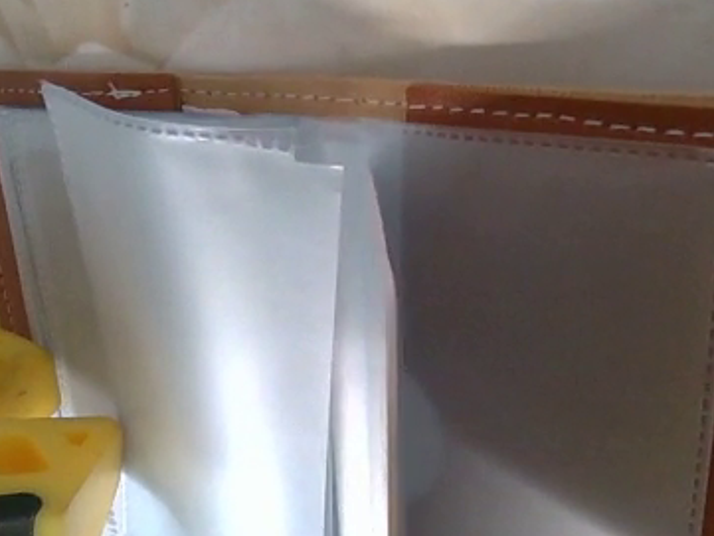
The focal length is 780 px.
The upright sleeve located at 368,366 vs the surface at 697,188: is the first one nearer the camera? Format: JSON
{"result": false}
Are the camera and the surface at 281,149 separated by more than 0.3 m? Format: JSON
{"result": false}
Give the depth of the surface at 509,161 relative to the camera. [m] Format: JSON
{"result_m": 0.099}
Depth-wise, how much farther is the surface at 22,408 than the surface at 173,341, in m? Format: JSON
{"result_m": 0.027}
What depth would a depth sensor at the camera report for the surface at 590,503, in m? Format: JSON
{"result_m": 0.109}
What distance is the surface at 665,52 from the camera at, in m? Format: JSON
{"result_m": 0.093}
